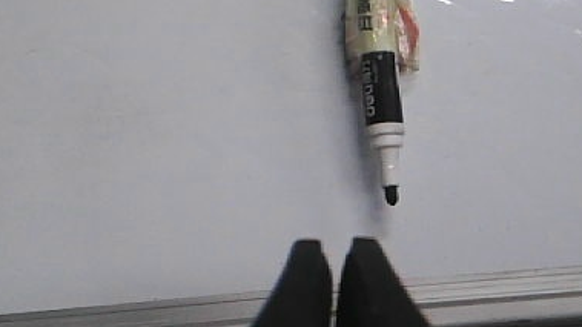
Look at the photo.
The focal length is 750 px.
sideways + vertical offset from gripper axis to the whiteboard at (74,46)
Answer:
left 10.3 cm, down 2.5 cm
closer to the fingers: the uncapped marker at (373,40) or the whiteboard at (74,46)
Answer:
the uncapped marker
